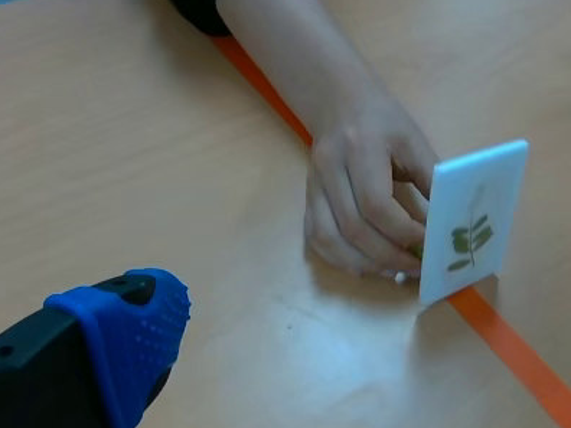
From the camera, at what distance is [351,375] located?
310 mm

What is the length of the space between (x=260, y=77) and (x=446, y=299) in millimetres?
253

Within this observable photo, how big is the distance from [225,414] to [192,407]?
0.02 metres

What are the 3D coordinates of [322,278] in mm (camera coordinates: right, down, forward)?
(23, 41, 354)

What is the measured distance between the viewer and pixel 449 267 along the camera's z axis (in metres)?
0.31

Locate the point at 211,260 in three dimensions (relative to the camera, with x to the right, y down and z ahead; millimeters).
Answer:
(-47, 30, 370)

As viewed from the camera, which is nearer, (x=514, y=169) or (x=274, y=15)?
(x=514, y=169)

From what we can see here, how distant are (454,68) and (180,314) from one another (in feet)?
1.42

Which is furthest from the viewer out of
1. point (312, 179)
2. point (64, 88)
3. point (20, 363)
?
point (64, 88)

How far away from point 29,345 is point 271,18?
37.7 centimetres

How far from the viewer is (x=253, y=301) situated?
34.7cm

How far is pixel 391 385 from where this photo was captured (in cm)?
30.3

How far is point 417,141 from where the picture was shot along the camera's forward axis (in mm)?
347

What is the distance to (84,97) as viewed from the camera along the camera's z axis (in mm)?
484

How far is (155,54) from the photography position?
1.697 feet

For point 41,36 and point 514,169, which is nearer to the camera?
point 514,169

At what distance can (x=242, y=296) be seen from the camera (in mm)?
350

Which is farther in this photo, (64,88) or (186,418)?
(64,88)

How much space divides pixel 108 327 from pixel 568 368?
29.1 cm

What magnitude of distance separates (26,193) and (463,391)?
1.053ft

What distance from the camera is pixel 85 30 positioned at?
545 millimetres

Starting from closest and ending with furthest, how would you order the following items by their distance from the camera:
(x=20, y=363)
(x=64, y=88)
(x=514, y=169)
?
(x=20, y=363) → (x=514, y=169) → (x=64, y=88)

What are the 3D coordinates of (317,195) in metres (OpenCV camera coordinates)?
(0.021, -0.011, 0.363)
